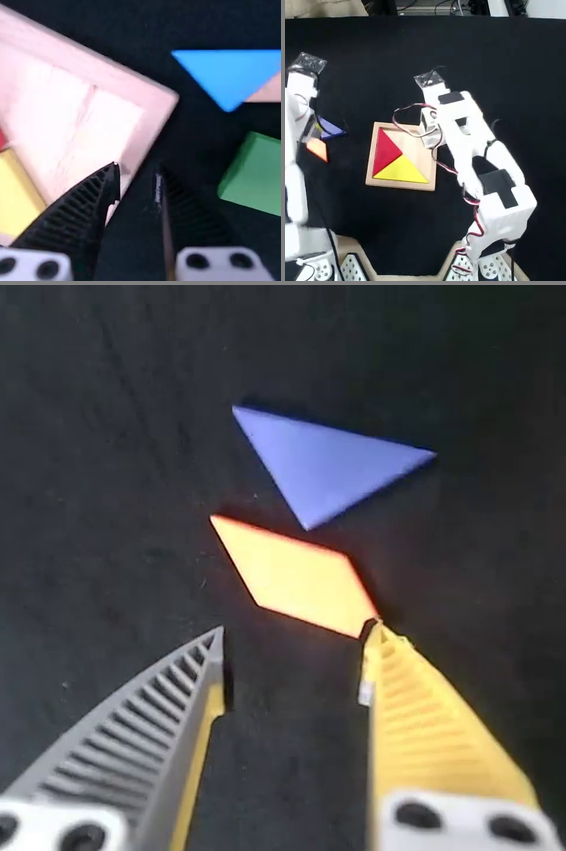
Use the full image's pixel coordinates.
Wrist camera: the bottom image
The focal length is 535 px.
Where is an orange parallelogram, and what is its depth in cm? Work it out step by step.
Position in the image: (300, 579)
Endpoints: (280, 612), (303, 541)
Span in pixels = √((303 - 280)² + (612 - 541)²) = 75 px
Real span ≈ 2.7 cm
Distance from the camera = focal length × real span / span in pixels = 535 × 2.7 / 75 = 19.3 cm
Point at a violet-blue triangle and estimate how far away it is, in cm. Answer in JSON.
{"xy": [329, 462], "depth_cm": 17.6}
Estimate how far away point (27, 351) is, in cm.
19.0
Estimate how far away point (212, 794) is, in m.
0.22
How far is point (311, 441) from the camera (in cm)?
17.6
